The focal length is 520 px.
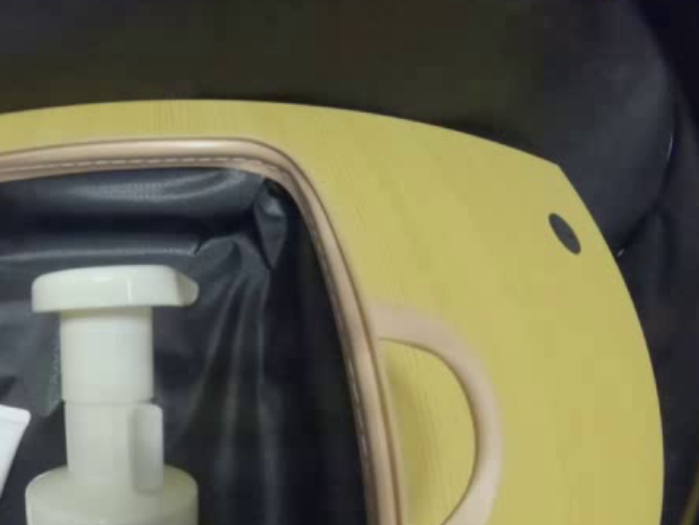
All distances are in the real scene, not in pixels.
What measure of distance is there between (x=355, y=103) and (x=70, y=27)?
1.077ft

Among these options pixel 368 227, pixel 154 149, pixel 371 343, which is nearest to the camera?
pixel 371 343

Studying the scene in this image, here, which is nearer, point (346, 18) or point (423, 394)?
point (423, 394)

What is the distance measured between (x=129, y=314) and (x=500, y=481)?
30.4 cm

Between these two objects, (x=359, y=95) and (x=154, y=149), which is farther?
(x=359, y=95)

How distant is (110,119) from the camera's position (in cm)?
47.7

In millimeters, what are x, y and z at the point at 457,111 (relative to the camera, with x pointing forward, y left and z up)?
(647, -156, 217)

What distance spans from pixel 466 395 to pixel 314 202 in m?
0.177

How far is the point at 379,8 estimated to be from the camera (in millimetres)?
515

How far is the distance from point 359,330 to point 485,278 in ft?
0.729

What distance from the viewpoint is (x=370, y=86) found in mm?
598

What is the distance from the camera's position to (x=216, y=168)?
0.330m

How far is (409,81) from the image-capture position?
603 mm

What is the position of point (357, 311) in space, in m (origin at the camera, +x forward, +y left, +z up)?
(0.257, -0.004, -0.026)

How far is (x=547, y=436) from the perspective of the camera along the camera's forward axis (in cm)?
35.0

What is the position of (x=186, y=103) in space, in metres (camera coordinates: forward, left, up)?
(0.520, 0.154, 0.195)

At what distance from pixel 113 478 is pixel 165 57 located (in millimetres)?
540

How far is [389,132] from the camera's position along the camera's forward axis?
560 millimetres

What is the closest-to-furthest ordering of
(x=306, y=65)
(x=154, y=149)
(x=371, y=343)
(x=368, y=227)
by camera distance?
1. (x=371, y=343)
2. (x=154, y=149)
3. (x=368, y=227)
4. (x=306, y=65)

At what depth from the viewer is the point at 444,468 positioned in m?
0.307

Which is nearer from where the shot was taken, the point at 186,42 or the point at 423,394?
the point at 423,394

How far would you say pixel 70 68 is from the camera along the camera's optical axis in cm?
47.6

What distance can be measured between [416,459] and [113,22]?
0.516 meters
